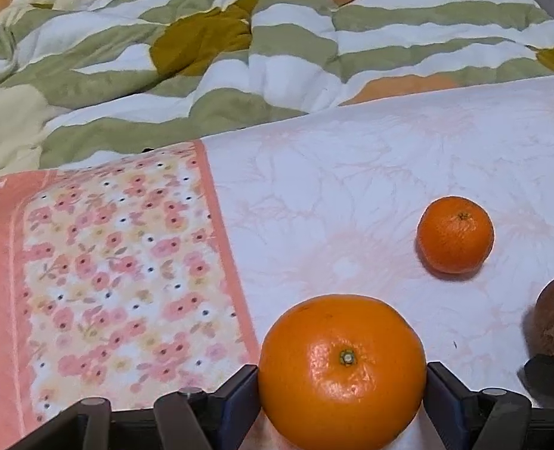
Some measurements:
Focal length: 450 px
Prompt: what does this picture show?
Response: a black gripper is around a large orange citrus fruit, with a smaller one lying nearby on pale fabric.

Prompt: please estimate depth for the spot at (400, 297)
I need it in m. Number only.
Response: 0.194

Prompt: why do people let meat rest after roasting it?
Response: resting helps the meat hold on to its juices when it's cut.

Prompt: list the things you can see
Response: two orange fruits, patterned fabric, black gripper, brownish round object

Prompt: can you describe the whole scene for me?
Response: two orange fruits of different sizes rest on a pale surface with a floral patch edged in pink. rumpled green and white fabric lies across the top, and black gripper fingers are at the bottom on either side of the bigger fruit. part of a brownish round object shows at the right edge.

